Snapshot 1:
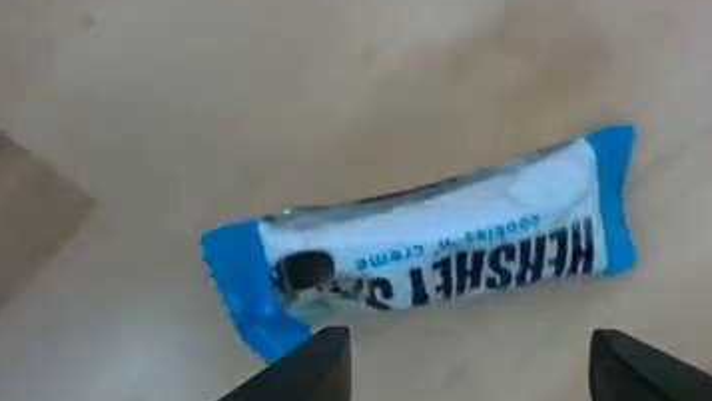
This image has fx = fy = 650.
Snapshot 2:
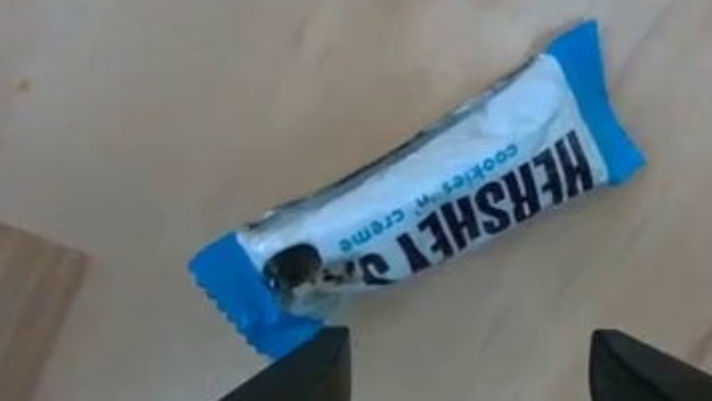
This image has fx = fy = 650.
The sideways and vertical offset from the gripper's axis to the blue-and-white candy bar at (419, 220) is 9 mm to the left and 19 mm up.
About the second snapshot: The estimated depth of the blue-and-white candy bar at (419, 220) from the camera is 120 mm.
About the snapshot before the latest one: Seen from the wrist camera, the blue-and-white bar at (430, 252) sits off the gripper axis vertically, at 11 mm up.
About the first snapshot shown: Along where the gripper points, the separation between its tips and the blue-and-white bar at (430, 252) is 20 mm.
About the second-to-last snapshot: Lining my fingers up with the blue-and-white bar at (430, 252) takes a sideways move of 7 mm to the left.
